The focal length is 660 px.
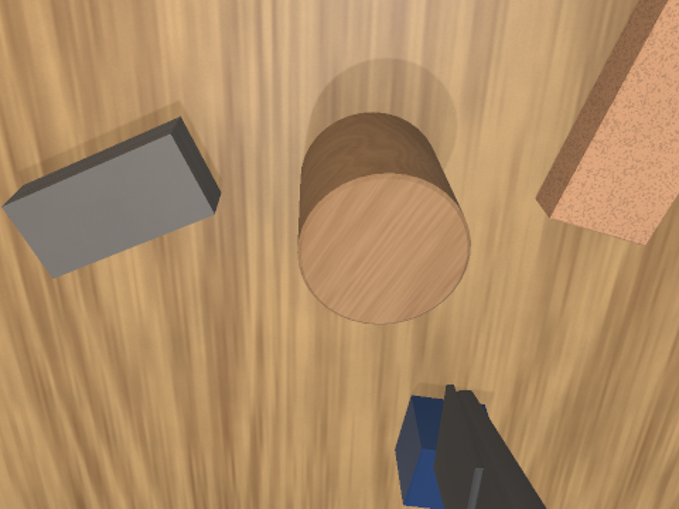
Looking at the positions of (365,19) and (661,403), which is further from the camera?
(661,403)

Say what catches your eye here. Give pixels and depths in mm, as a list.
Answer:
- box [651, 116]: 236 mm
- cylinder [378, 221]: 203 mm
- block [115, 200]: 243 mm

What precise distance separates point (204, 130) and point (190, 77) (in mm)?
21

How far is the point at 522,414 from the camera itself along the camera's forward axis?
0.329 m

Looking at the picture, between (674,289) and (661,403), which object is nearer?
(674,289)

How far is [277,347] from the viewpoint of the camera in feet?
0.999

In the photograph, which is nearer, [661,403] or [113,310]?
[113,310]

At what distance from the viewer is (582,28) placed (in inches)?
9.46

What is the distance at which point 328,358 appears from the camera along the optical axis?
0.309 metres

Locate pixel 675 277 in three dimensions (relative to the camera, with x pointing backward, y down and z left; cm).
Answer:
(-29.3, 1.0, -14.5)

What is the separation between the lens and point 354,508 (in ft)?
1.178

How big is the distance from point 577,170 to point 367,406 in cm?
15.0

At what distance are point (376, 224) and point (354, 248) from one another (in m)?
0.011

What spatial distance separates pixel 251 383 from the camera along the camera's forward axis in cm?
31.5

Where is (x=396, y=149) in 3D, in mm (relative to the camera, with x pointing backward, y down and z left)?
(-216, -34, -19)

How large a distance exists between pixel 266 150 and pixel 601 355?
7.18 inches

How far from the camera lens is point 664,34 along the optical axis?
0.223 m

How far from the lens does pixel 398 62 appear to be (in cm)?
24.3
